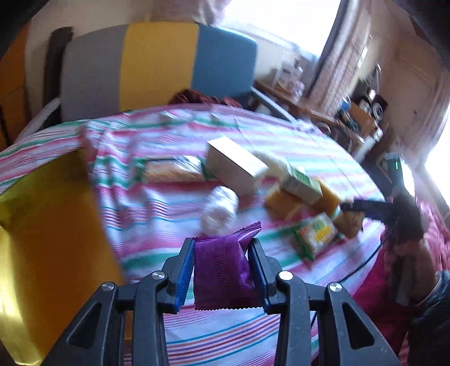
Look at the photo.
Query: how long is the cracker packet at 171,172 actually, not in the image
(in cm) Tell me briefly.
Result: Around 9.4 cm long.
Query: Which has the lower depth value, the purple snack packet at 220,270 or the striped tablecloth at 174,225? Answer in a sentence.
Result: The purple snack packet is nearer the lens.
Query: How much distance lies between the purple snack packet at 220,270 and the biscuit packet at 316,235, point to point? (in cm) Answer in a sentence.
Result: The distance is about 21.8 cm.
